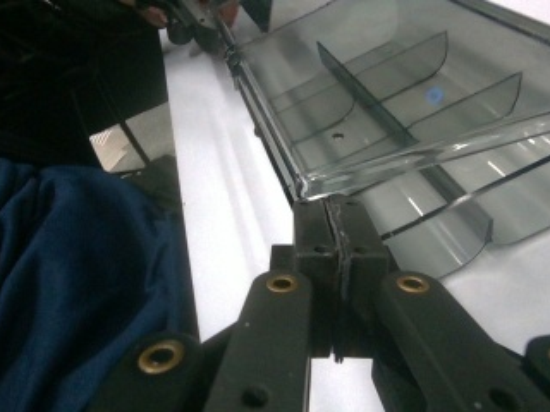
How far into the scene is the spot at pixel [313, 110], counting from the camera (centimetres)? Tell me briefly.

The z-distance from the camera to the spot at pixel [313, 110] is 21.9 cm.

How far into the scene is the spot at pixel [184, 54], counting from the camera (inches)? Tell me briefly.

The spot at pixel [184, 54] has a depth from the camera of 15.5 in.

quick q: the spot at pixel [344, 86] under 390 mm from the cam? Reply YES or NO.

YES

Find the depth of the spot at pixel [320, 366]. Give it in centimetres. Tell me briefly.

The camera sees the spot at pixel [320, 366] at a depth of 14.3 cm.

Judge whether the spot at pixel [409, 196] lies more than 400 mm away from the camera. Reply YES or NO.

NO

